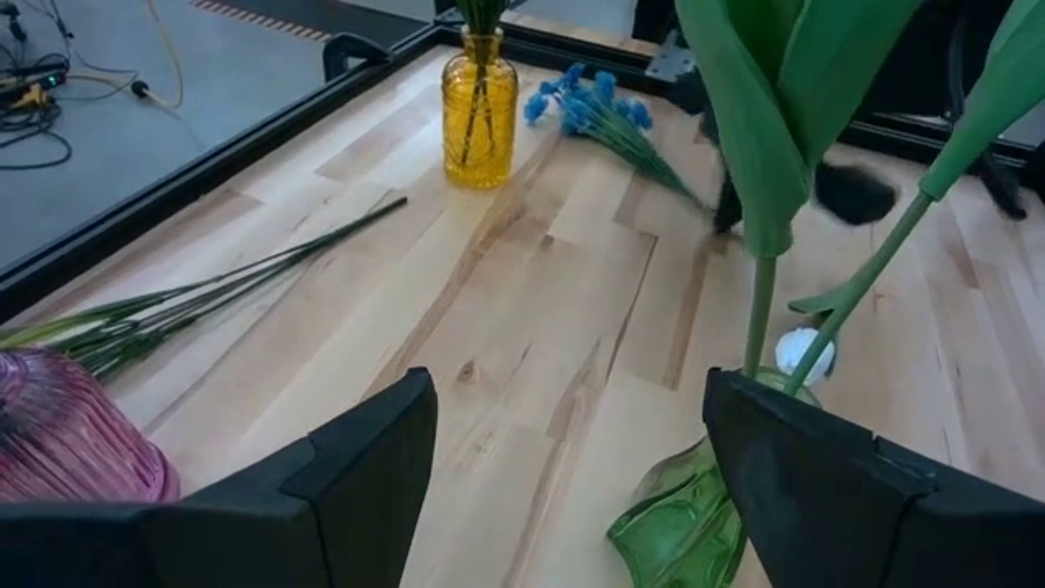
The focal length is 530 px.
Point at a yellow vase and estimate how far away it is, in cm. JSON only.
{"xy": [480, 79], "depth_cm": 42.6}
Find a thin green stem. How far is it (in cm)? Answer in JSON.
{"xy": [902, 227], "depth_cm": 16.8}
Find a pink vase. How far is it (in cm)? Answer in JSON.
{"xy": [77, 456], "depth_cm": 20.7}
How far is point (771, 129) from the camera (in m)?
0.094
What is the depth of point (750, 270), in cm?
43.1
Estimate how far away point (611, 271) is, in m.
0.415
